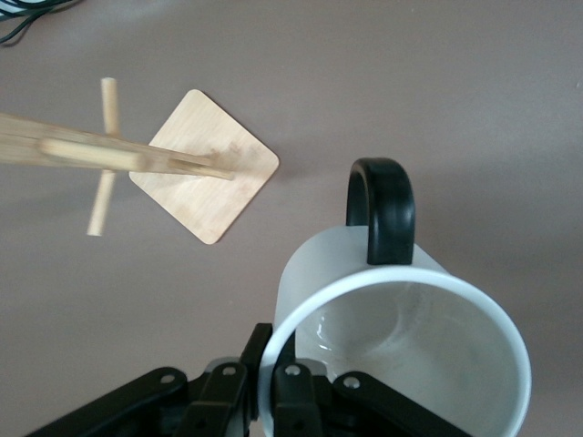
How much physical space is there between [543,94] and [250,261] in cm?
45.0

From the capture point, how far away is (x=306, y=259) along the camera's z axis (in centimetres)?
16.8

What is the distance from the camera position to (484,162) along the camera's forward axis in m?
0.469

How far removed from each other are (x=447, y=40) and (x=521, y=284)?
0.343m

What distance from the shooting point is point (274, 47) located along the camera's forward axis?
47.8 cm

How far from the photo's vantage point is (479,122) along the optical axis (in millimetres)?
465

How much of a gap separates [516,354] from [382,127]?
15.47 inches

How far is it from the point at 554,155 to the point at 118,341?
67.7 cm

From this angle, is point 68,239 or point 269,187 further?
point 68,239

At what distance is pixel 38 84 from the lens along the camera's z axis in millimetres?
513

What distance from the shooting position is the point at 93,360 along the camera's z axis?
1.803ft

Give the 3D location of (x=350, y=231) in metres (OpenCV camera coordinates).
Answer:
(0.028, 0.005, 0.175)

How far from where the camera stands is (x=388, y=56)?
0.467 m

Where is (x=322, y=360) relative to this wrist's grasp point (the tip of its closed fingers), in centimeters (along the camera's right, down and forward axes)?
(2.7, 1.9, 4.3)

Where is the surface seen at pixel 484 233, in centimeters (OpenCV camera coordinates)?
(25.9, 1.5, 47.9)

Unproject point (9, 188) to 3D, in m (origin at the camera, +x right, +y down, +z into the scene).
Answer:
(-0.435, -0.051, 0.534)

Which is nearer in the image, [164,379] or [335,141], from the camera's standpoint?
[164,379]

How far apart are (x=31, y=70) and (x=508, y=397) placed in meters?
0.666

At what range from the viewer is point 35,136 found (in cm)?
19.2

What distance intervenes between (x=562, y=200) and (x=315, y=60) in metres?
0.379

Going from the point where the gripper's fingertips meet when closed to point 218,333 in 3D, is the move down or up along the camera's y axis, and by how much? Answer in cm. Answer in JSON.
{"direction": "down", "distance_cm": 10.5}

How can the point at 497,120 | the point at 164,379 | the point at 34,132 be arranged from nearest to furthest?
the point at 164,379 → the point at 34,132 → the point at 497,120

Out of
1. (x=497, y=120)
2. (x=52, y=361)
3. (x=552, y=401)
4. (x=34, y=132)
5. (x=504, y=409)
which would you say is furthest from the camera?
(x=52, y=361)

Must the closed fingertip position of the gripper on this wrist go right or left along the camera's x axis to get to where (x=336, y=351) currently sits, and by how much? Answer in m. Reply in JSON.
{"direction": "right", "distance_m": 0.036}

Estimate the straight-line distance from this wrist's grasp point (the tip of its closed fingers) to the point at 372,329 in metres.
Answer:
0.072

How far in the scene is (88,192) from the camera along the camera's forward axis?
523mm
